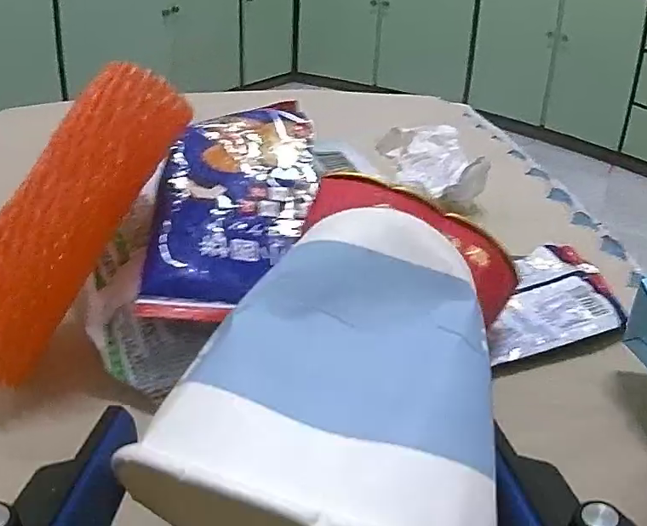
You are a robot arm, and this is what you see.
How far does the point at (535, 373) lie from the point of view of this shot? ~213mm.
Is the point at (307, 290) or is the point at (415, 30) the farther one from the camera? The point at (415, 30).
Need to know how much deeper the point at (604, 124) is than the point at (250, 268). ~1737mm.
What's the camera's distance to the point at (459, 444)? ~83mm.
